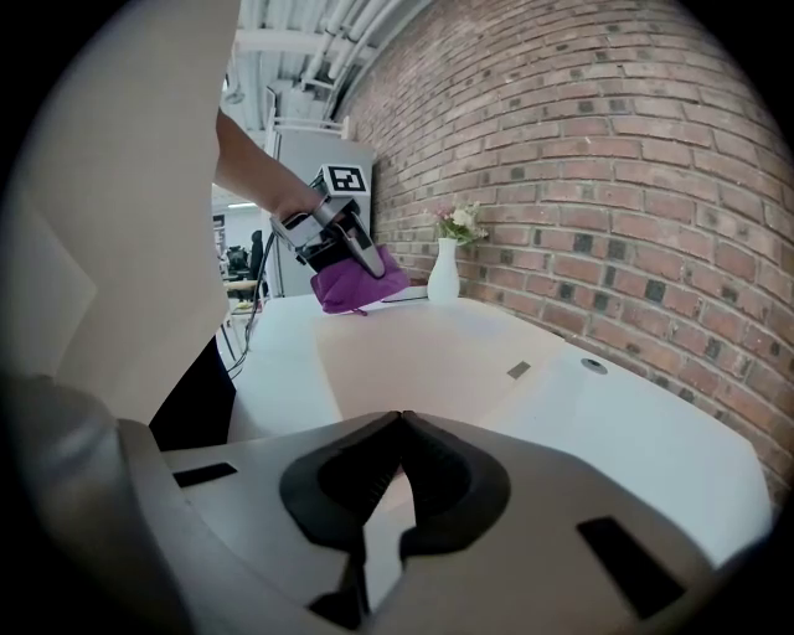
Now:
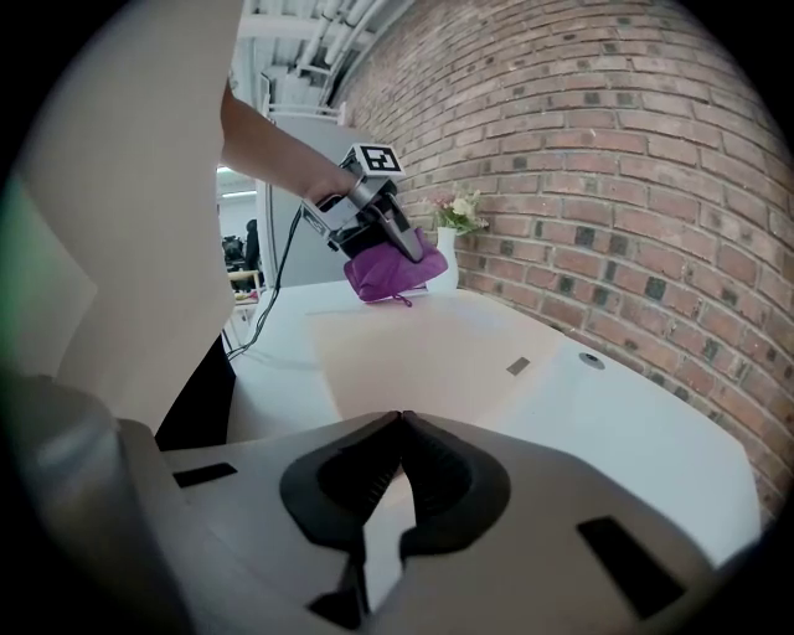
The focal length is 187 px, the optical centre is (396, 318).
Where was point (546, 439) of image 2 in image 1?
[549, 444]
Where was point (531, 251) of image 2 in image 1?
[531, 259]
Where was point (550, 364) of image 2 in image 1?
[550, 368]
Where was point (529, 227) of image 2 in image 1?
[528, 236]
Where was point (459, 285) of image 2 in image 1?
[460, 295]
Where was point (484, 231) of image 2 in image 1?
[484, 241]
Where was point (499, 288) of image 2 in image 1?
[500, 297]
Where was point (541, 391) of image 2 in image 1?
[543, 396]
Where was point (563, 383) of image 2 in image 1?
[566, 389]
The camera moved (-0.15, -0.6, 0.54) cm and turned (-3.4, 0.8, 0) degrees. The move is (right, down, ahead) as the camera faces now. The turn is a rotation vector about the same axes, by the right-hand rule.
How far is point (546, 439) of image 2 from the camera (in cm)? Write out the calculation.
Same point in image 1: (549, 444)
Lens distortion: too large to triangulate
Estimated depth ≈ 15.8 cm
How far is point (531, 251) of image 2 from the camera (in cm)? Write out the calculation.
Same point in image 1: (531, 259)
Lens distortion: too large to triangulate
Estimated depth ≈ 42.1 cm
